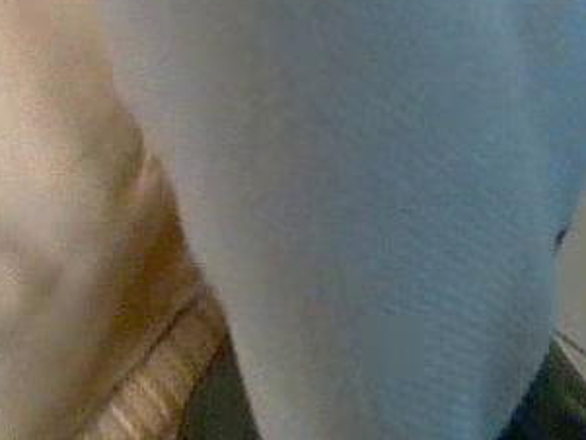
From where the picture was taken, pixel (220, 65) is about 4.9 cm away.
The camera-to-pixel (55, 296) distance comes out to 8.4 cm.
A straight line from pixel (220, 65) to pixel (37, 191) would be 3.5 cm long.
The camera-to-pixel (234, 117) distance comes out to 5.0 cm.
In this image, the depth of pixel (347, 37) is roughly 4.8 cm.
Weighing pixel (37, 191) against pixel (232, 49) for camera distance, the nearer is pixel (232, 49).
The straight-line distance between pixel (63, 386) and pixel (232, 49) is 5.5 cm.
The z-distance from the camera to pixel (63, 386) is 9.0 cm.
